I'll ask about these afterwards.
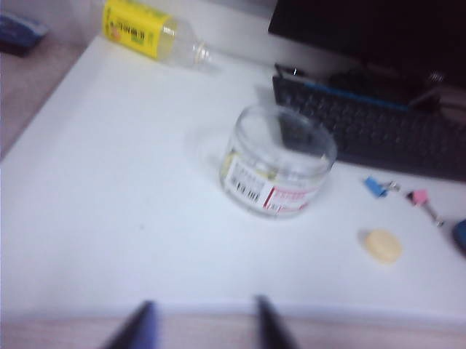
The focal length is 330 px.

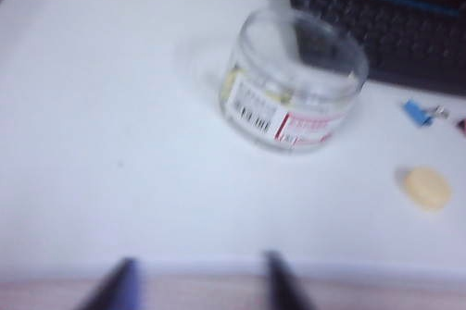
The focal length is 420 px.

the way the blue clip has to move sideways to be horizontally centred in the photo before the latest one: left.
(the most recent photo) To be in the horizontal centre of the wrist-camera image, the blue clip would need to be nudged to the left.
